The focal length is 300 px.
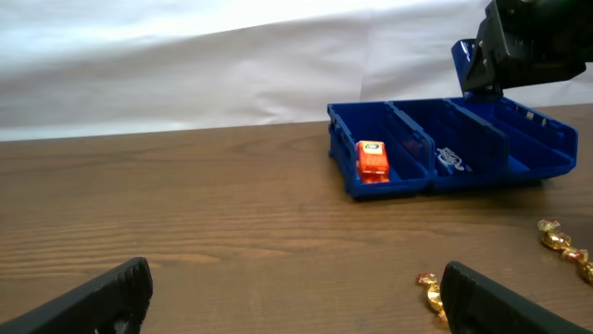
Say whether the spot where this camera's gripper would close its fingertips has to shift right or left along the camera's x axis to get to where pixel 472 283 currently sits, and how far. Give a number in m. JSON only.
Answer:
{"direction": "right", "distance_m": 0.048}

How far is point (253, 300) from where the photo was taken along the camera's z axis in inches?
11.08

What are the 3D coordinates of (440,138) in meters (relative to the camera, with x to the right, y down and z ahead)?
(0.255, -0.050, 0.507)

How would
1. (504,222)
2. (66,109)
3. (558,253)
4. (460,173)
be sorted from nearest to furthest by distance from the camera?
1. (558,253)
2. (504,222)
3. (460,173)
4. (66,109)

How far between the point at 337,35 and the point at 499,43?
1.061ft

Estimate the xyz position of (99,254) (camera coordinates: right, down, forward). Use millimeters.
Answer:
(-214, 97, 334)

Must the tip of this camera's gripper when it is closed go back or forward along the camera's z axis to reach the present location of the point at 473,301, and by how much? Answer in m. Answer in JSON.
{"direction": "back", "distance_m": 0.021}

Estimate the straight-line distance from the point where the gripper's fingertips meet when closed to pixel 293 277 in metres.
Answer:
0.219

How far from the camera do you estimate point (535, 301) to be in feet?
0.887

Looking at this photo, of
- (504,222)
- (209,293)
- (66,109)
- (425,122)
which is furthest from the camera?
(66,109)

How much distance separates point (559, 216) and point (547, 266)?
0.335 ft

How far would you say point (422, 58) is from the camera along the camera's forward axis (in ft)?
1.910

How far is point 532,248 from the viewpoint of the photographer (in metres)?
0.324

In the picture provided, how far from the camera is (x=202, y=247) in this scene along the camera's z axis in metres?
0.341

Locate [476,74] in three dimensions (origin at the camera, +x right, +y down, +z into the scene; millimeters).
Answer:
(208, -104, 332)

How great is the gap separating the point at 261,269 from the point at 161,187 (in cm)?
22.1

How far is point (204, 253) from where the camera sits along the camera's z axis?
1.091ft

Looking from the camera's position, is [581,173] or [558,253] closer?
[558,253]

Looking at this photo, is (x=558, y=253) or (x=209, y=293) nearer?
(x=209, y=293)

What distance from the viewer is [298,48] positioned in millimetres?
552

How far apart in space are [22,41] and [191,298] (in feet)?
1.823

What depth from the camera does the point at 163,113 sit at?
600 millimetres

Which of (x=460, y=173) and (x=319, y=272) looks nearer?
(x=319, y=272)

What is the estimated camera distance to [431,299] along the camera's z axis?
26.7cm

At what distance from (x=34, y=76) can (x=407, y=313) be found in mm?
703

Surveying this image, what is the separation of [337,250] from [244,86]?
0.380 metres

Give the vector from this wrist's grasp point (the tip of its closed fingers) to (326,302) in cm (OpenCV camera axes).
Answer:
(3.3, 8.9, 18.0)
